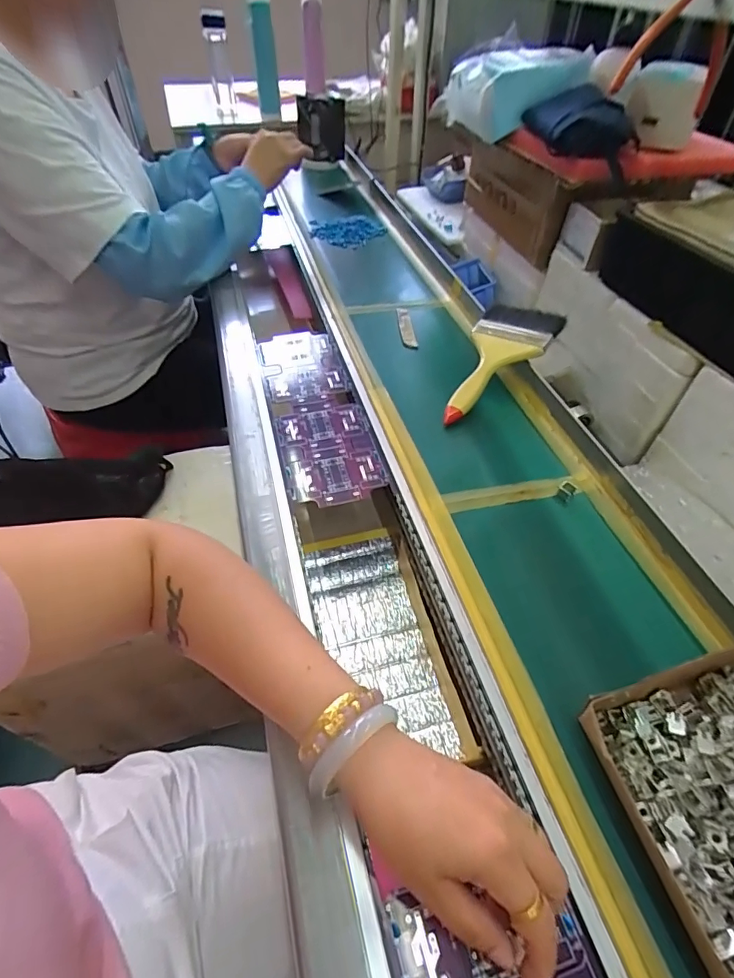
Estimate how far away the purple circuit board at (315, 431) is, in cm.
59.8
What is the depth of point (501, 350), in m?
0.582
